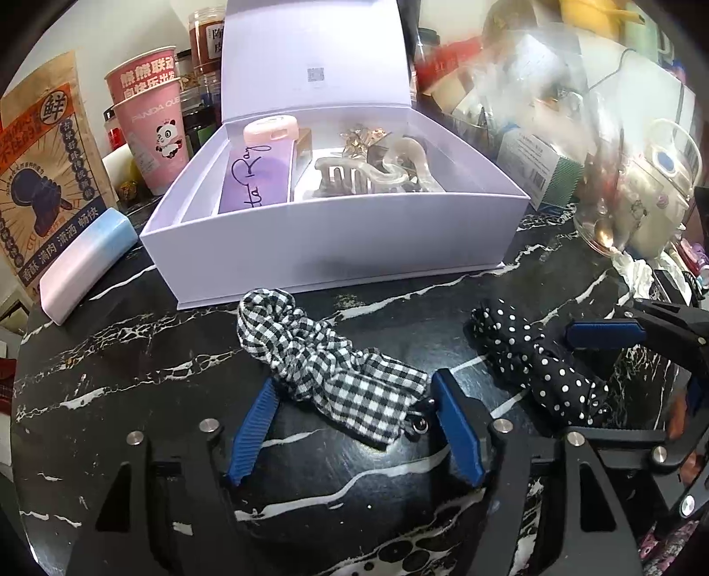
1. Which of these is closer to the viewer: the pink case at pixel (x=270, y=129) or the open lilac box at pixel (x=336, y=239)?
the open lilac box
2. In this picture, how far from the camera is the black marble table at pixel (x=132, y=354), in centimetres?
12.7 cm
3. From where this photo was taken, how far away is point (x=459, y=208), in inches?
5.1 in
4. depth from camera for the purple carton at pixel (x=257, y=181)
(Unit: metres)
0.161 m
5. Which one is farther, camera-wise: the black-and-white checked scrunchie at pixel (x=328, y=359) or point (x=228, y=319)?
point (x=228, y=319)
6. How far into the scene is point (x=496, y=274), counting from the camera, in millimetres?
170 mm
